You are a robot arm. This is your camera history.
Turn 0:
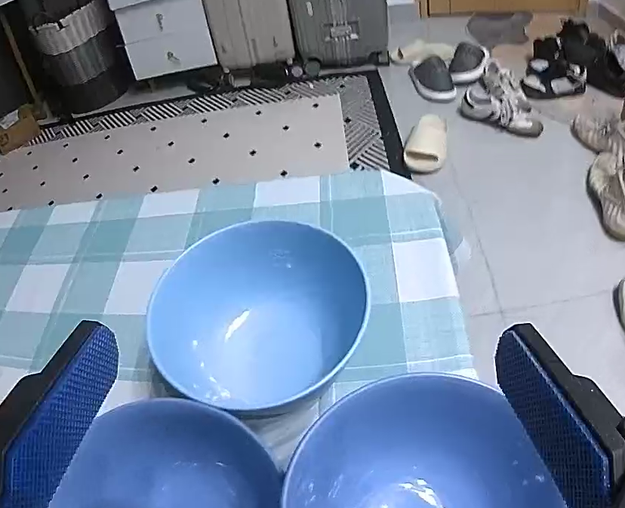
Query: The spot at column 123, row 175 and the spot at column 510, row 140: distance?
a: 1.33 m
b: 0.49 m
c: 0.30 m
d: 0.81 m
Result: a: 1.33 m
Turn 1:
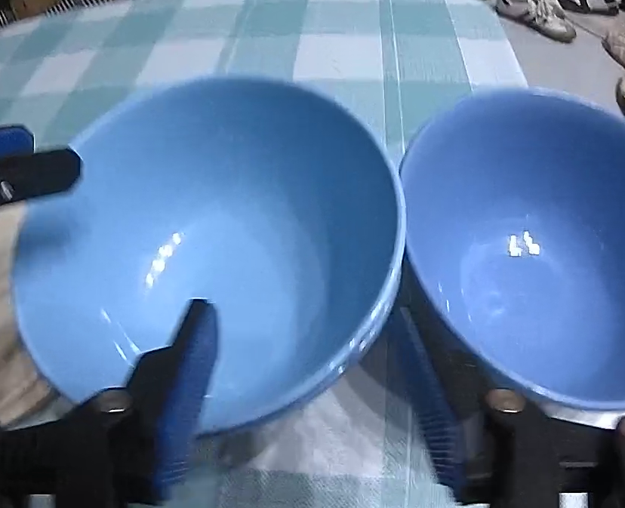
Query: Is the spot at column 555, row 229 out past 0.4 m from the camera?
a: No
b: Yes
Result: a: No
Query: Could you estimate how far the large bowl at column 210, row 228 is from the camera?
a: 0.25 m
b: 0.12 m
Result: a: 0.25 m
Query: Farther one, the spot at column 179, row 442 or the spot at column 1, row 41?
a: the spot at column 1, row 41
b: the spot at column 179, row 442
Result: a: the spot at column 1, row 41
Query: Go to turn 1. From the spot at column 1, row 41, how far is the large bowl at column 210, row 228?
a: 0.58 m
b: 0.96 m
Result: a: 0.58 m
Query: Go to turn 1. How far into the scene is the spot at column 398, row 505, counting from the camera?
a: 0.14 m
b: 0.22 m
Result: b: 0.22 m
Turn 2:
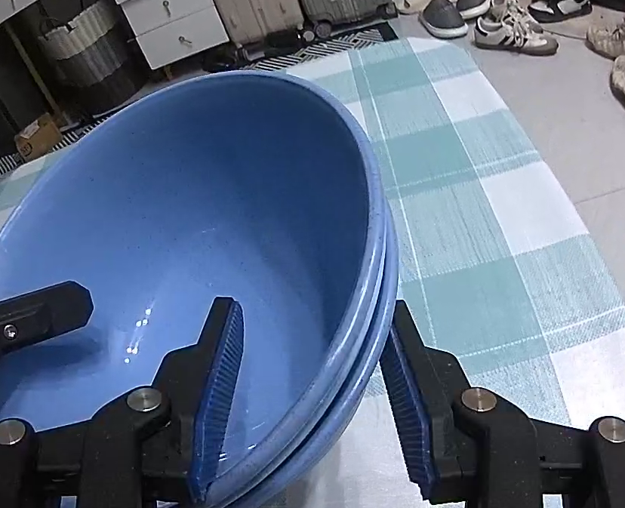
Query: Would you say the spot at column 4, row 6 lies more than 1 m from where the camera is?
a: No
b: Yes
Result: b: Yes
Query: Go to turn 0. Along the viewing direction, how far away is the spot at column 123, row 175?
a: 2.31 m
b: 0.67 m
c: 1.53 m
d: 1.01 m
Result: c: 1.53 m
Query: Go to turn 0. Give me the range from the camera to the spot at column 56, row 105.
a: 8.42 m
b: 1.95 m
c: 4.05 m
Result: b: 1.95 m
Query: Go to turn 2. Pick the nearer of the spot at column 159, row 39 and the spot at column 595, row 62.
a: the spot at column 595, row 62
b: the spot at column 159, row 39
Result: a: the spot at column 595, row 62
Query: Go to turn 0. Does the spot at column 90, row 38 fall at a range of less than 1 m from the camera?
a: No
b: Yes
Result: a: No
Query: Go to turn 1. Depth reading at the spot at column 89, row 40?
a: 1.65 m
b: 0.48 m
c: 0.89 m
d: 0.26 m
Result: b: 0.48 m
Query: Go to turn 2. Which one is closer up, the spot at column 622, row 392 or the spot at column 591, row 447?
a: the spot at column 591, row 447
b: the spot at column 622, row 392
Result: a: the spot at column 591, row 447
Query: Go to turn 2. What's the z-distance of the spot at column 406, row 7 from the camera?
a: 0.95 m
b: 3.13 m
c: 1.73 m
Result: c: 1.73 m
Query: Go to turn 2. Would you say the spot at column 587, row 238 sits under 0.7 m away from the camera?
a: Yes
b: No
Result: a: Yes
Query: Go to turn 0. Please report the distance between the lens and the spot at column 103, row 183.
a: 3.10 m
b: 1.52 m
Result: b: 1.52 m
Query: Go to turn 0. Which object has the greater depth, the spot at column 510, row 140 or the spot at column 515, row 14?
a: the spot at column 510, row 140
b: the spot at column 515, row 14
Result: b: the spot at column 515, row 14
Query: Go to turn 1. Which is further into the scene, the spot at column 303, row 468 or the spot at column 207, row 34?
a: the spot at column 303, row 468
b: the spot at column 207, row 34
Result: b: the spot at column 207, row 34
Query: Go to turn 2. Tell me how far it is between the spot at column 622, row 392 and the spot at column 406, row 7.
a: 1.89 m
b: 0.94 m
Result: a: 1.89 m
